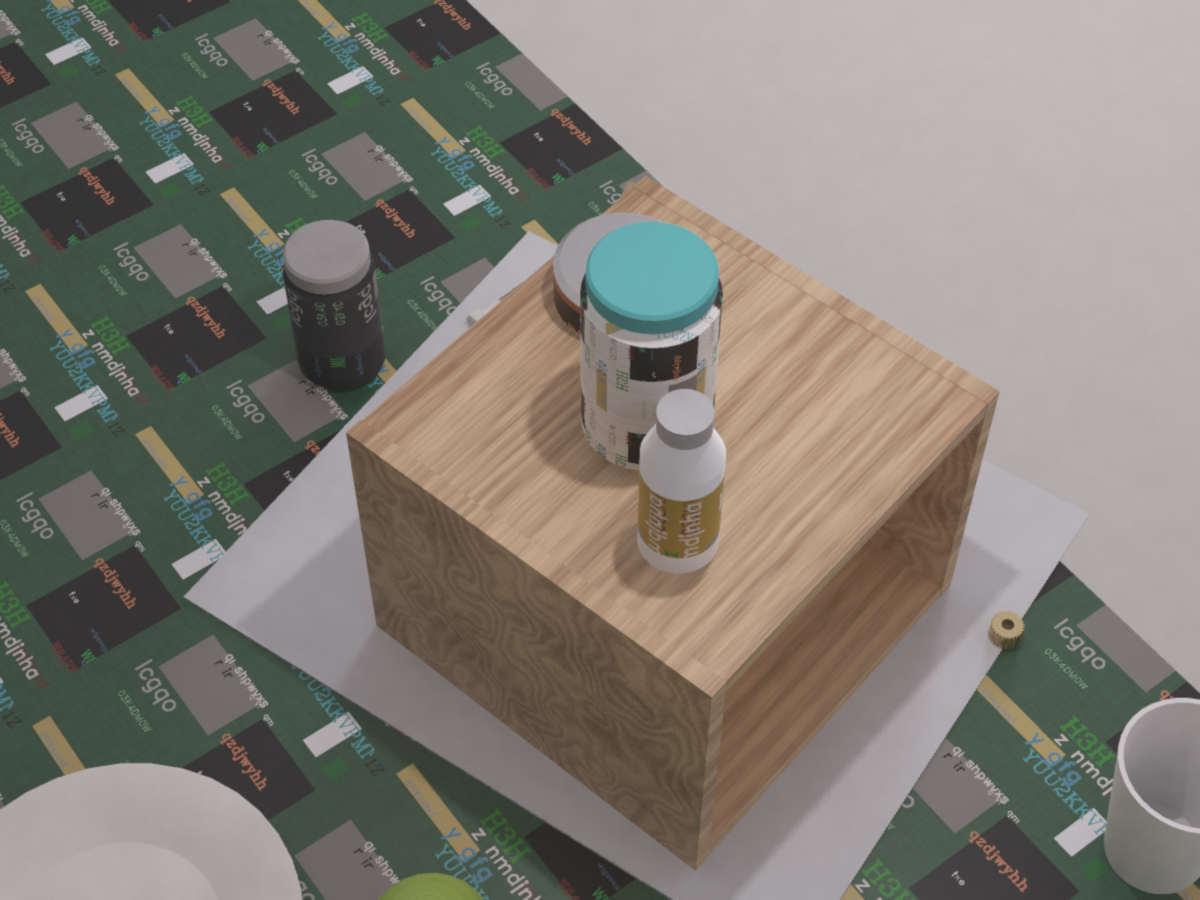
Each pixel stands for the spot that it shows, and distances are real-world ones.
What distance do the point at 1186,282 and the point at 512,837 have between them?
149.3 cm

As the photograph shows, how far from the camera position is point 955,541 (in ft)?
4.355

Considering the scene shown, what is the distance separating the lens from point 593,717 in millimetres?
1215

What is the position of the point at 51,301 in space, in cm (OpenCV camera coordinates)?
(-41.0, -11.1, 153.7)

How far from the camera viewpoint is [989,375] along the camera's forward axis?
7.847 feet

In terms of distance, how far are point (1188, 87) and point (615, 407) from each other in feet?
5.853

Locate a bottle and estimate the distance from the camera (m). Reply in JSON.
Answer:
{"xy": [681, 484], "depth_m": 1.072}

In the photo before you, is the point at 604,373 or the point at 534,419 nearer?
the point at 604,373

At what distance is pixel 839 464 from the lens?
3.881 feet

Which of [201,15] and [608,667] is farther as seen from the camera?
[201,15]

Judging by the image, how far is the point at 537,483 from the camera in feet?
3.852

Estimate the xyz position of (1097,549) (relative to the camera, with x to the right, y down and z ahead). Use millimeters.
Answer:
(543, 109, 2245)

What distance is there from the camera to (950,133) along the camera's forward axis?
263.1cm

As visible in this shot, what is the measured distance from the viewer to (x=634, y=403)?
1.124 meters

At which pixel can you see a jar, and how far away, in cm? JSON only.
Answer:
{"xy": [645, 331], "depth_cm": 107.9}

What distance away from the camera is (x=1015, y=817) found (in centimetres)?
128.4

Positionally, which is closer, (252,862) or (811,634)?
(252,862)

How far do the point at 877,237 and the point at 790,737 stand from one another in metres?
1.318

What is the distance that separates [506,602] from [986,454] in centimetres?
123.4
